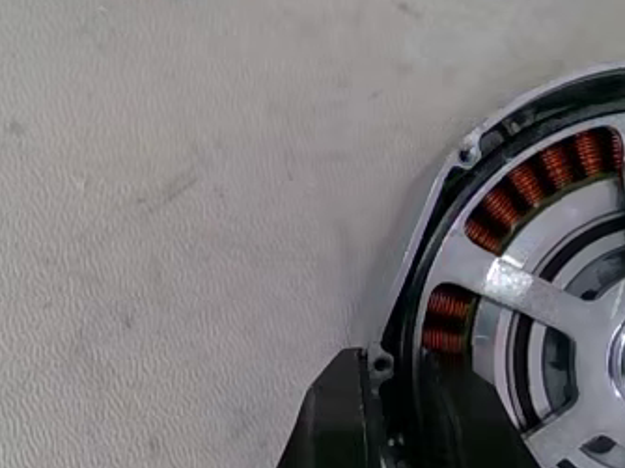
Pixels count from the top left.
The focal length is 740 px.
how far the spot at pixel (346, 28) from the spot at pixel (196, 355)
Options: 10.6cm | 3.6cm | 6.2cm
6.2cm
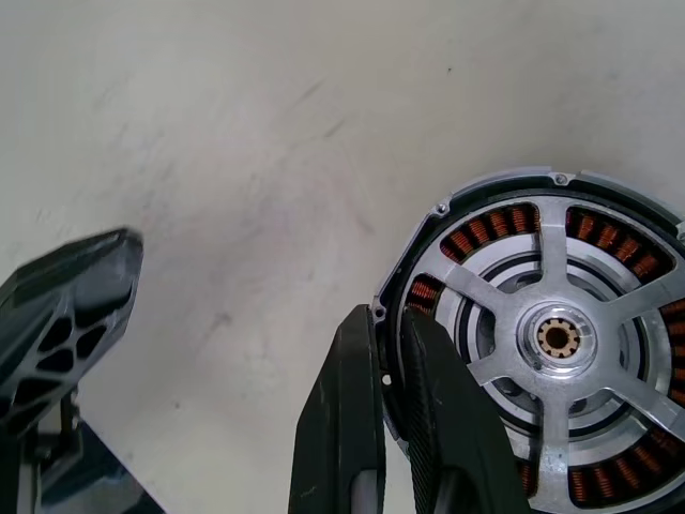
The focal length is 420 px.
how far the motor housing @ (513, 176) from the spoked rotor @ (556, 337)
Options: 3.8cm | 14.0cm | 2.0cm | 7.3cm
3.8cm
